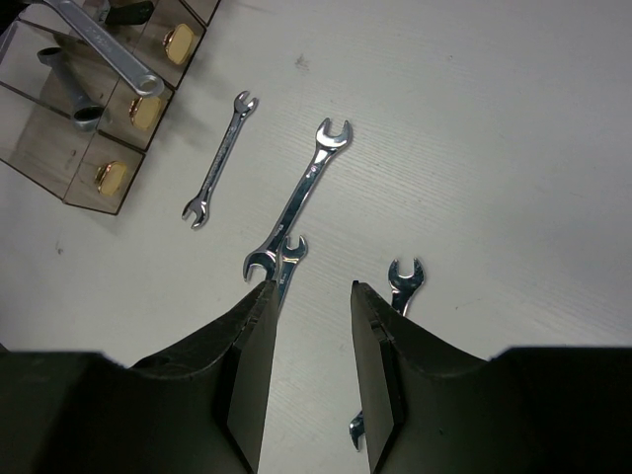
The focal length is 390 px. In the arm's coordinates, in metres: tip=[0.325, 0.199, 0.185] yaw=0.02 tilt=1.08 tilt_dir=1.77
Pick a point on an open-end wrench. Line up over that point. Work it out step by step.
Open-end wrench: pixel (405, 286)
Going straight down, the gripper lands at: (390, 301)
Gap right in the picture ≈ 0.013 m
Gap up in the picture ≈ 0.012 m
Picture right, in the arm's axes = (cos(yaw), sin(yaw)) = (cos(0.02), sin(0.02)) = (1.000, 0.020)
Picture up, in the arm's axes = (-sin(yaw), cos(yaw)) = (-0.020, 1.000)
Move = gap right * picture right + gap up * picture up = 0.013 * (1.000, 0.020) + 0.012 * (-0.020, 1.000) = (0.013, 0.012) m
New position = tip + move = (0.325, 0.199) + (0.013, 0.012) = (0.338, 0.211) m
Distance to move = sqrt(0.013^2 + 0.012^2) = 0.018 m
Lined up to begin with (within 0.02 m)? 0.018 < 0.02, so yes
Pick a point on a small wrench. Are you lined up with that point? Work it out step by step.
Small wrench: pixel (290, 256)
Going straight down, the gripper lands at: (390, 301)
Gap right in the picture ≈ -0.087 m
Gap up in the picture ≈ 0.042 m
Picture right, in the arm's axes = (cos(yaw), sin(yaw)) = (cos(0.02), sin(0.02)) = (1.000, 0.020)
Picture up, in the arm's axes = (-sin(yaw), cos(yaw)) = (-0.020, 1.000)
Move = gap right * picture right + gap up * picture up = -0.087 * (1.000, 0.020) + 0.042 * (-0.020, 1.000) = (-0.088, 0.040) m
New position = tip + move = (0.325, 0.199) + (-0.088, 0.040) = (0.237, 0.239) m
Distance to move = sqrt((-0.088)^2 + 0.040^2) = 0.097 m
Lined up (within 0.02 m)? 0.097 >= 0.02, so no
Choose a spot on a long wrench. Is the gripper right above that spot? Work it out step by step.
Long wrench: pixel (145, 83)
Going straight down, the gripper lands at: (390, 301)
Gap right in the picture ≈ -0.201 m
Gap up in the picture ≈ 0.198 m
Picture right, in the arm's axes = (cos(yaw), sin(yaw)) = (cos(0.02), sin(0.02)) = (1.000, 0.020)
Picture up, in the arm's axes = (-sin(yaw), cos(yaw)) = (-0.020, 1.000)
Move = gap right * picture right + gap up * picture up = -0.201 * (1.000, 0.020) + 0.198 * (-0.020, 1.000) = (-0.205, 0.194) m
New position = tip + move = (0.325, 0.199) + (-0.205, 0.194) = (0.120, 0.393) m
Distance to move = sqrt((-0.205)^2 + 0.194^2) = 0.282 m
Lined up (within 0.02 m)? 0.282 >= 0.02, so no
